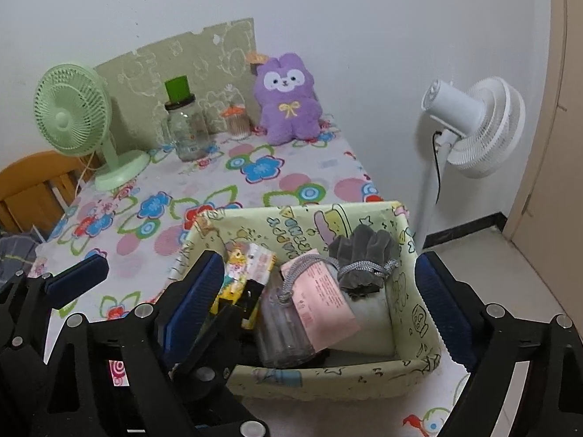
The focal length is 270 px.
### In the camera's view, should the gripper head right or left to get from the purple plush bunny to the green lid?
Left.

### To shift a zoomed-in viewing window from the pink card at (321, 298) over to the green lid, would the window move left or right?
Left.

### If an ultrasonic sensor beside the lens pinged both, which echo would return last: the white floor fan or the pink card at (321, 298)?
The white floor fan.

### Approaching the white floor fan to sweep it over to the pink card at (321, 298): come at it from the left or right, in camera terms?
Right.

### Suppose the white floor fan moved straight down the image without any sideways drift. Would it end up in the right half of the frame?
Yes.

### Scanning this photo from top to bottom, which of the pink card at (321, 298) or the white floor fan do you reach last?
The pink card.

